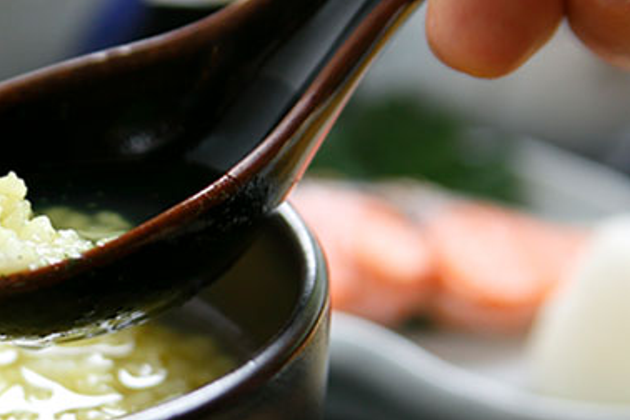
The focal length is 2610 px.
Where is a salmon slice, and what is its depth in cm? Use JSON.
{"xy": [497, 265], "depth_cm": 52.6}
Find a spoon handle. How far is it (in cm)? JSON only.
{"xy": [325, 30], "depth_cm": 39.5}
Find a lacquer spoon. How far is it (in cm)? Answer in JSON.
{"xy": [170, 132], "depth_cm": 39.6}
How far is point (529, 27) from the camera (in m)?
0.403
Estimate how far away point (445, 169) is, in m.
0.580
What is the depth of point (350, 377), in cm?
45.8
